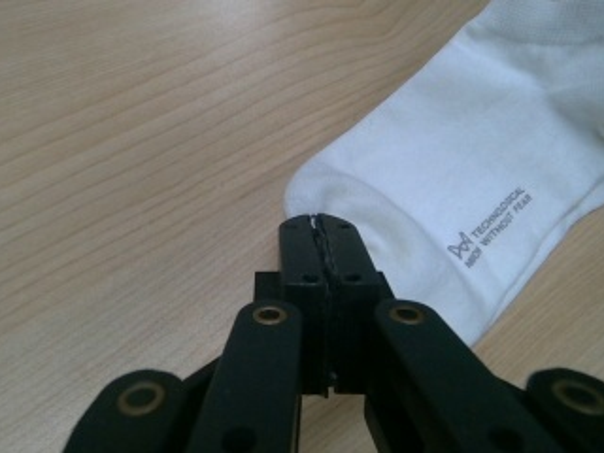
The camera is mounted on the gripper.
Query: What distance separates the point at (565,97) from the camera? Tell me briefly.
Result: The scene depth at the point at (565,97) is 18.0 cm.
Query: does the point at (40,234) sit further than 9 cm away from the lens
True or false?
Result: True.
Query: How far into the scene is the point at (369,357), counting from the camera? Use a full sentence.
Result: The point at (369,357) has a depth from the camera of 7.9 cm.
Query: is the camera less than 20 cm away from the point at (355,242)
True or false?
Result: True.
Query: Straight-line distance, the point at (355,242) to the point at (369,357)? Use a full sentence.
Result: The real-world distance between the point at (355,242) and the point at (369,357) is approximately 3.0 cm.
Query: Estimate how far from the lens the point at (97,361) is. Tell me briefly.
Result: The point at (97,361) sits 12.5 cm from the camera.
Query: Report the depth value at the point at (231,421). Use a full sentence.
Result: The range from the camera to the point at (231,421) is 5.0 cm.
